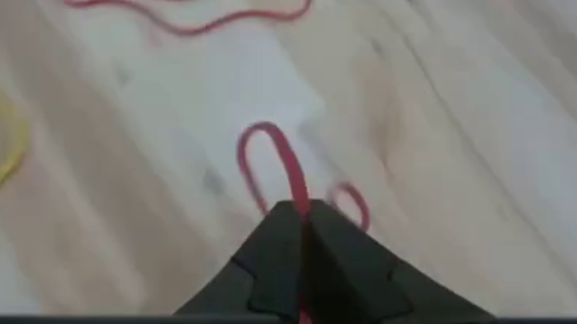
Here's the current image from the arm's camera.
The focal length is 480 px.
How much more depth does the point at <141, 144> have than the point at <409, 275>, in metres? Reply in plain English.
Around 0.174 m deeper.

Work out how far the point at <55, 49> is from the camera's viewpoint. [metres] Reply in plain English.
Looks like 0.248 m.

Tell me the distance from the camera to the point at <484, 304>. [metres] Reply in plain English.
About 0.260 m.

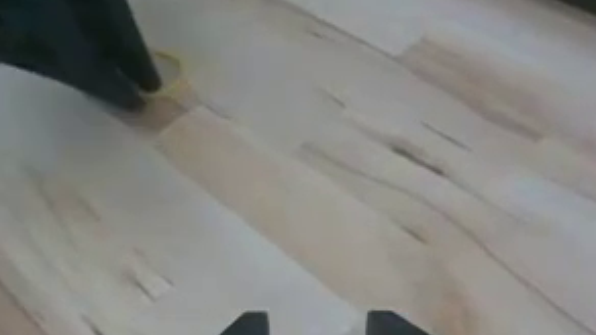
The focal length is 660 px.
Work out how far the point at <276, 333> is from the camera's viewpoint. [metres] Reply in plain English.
Looks like 0.265 m.

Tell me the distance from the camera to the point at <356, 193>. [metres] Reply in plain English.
About 0.312 m.

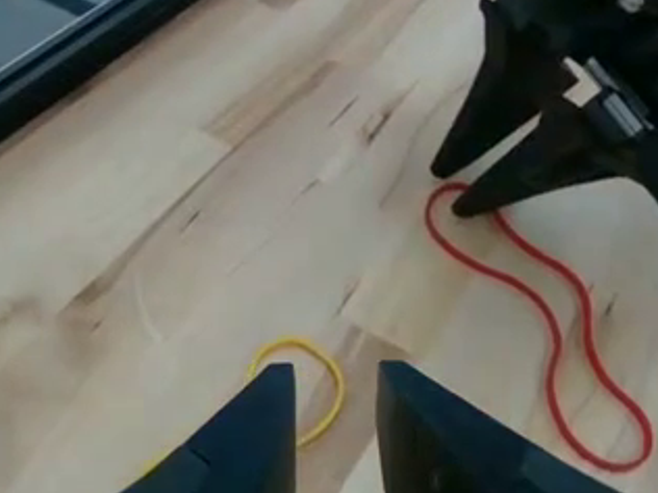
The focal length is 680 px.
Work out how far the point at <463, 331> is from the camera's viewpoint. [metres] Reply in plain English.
Looks like 0.277 m.

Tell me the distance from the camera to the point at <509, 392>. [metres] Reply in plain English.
About 0.261 m.

